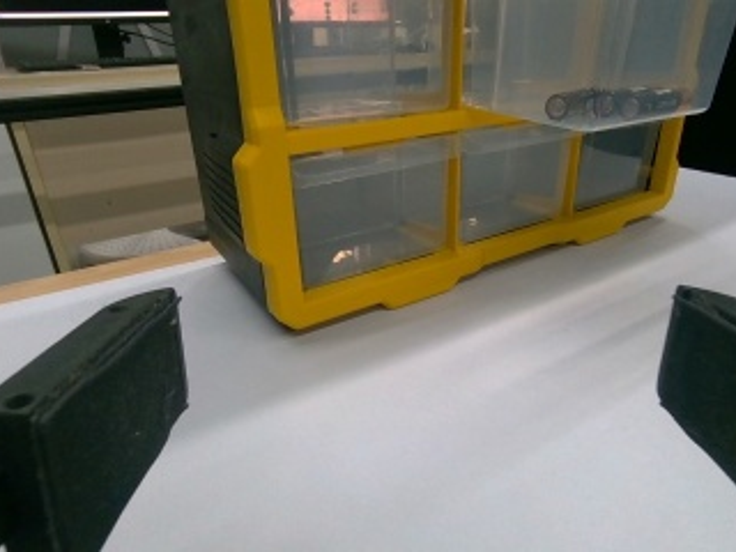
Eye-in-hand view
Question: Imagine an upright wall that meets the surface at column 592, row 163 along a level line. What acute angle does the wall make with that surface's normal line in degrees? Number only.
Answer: 88

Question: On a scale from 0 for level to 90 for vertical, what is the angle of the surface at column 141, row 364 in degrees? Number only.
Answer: 90

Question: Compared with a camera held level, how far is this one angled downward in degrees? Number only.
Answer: 26

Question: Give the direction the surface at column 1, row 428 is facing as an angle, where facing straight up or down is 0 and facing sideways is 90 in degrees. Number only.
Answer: 74

